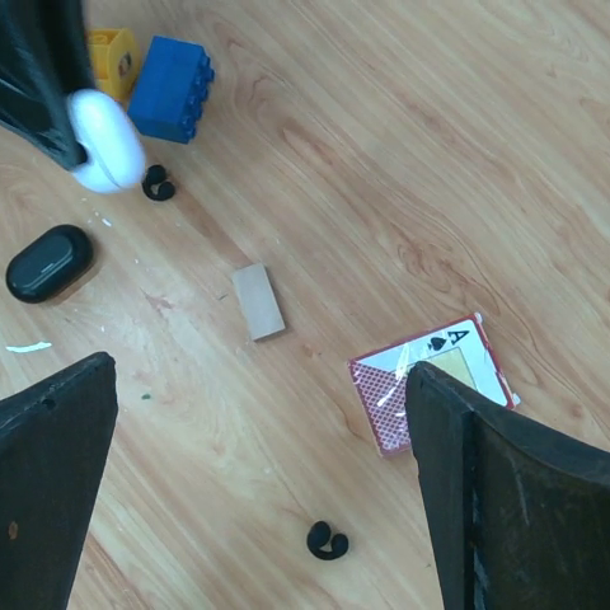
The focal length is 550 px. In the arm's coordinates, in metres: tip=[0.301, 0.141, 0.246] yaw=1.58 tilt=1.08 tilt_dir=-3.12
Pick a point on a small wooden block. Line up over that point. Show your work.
Small wooden block: at (266, 324)
Spot straight below the gripper: (288, 395)
Offset right in the picture ≈ -0.014 m
Offset up in the picture ≈ 0.048 m
Picture right, in the arm's axes = (cos(yaw), sin(yaw)) = (cos(1.58), sin(1.58)) = (-0.009, 1.000)
Picture up, in the arm's axes = (-sin(yaw), cos(yaw)) = (-1.000, -0.009)
Move = offset right · picture right + offset up · picture up = -0.014 · (-0.009, 1.000) + 0.048 · (-1.000, -0.009) = (-0.048, -0.014) m
Goal = tip + move = (0.301, 0.141) + (-0.048, -0.014) = (0.253, 0.127) m
Distance to move = √((-0.048)² + (-0.014)²) = 0.050 m
Lined up before moving (within 0.02 m)? 0.050 ≥ 0.02, so no
